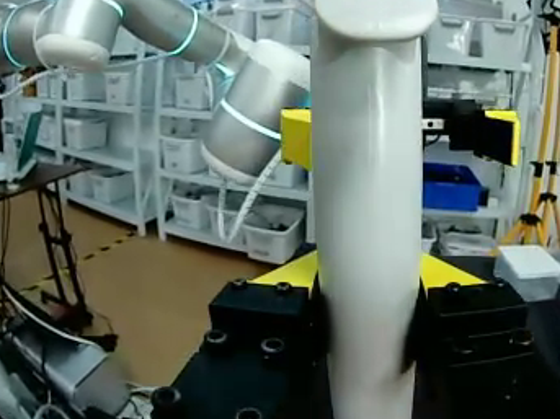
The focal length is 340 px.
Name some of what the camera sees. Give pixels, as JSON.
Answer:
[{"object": "pipette", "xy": [369, 141]}]

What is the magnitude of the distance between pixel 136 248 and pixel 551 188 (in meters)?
2.776

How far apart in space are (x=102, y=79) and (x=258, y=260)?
2152 mm

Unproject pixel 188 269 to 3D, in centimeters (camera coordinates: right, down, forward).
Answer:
(-60.0, 40.4, 216.8)

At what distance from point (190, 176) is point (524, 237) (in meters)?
2.061

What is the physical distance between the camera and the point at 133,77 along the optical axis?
2294 millimetres

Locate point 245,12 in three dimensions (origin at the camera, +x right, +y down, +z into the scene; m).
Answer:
(-0.265, -1.166, 1.851)

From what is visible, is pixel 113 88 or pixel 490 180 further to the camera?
pixel 113 88

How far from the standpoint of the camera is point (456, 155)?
2.101m

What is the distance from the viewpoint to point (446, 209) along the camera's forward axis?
169.3cm

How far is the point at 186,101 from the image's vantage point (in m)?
2.203

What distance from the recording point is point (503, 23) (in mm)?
1335

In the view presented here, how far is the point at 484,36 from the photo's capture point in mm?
1423

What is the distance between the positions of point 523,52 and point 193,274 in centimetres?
235.1

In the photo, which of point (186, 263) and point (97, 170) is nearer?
point (186, 263)

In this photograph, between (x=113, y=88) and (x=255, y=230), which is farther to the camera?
(x=113, y=88)

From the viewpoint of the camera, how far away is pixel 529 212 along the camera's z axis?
1.503 meters

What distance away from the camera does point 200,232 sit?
2405mm
